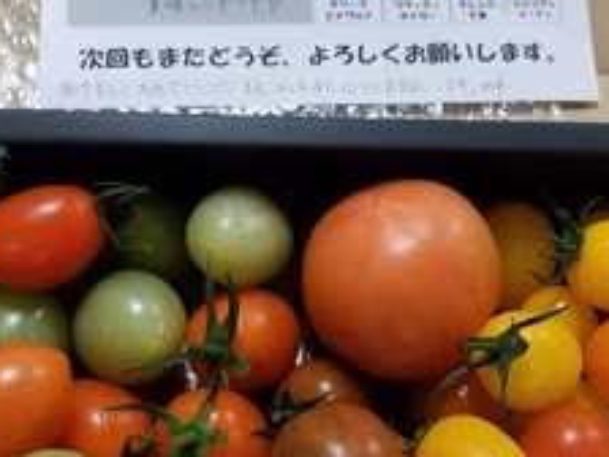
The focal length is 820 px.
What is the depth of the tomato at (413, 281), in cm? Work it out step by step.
Opposite edges: (401, 180), (401, 382)
Physical size: about 5.8 cm
Size in the image = 382 - 180 = 202 px
Depth = focal length * physical size / size in the image = 820 * 5.8 / 202 = 23.5 cm
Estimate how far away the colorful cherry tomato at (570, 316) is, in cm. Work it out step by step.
Opposite edges: (532, 293), (593, 332)
Physical size: about 2.5 cm
Size in the image = sqrt((593 - 532)^2 + (332 - 293)^2) = 72 px
Depth = focal length * physical size / size in the image = 820 * 2.5 / 72 = 28.5 cm
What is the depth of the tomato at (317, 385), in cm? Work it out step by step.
Opposite edges: (278, 390), (366, 396)
Physical size: about 2.6 cm
Size in the image = sqrt((366 - 278)^2 + (396 - 390)^2) = 88 px
Depth = focal length * physical size / size in the image = 820 * 2.6 / 88 = 24.2 cm
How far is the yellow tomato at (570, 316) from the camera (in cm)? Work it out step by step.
Opposite edges: (532, 293), (593, 332)
Physical size: about 2.5 cm
Size in the image = sqrt((593 - 532)^2 + (332 - 293)^2) = 72 px
Depth = focal length * physical size / size in the image = 820 * 2.5 / 72 = 28.5 cm
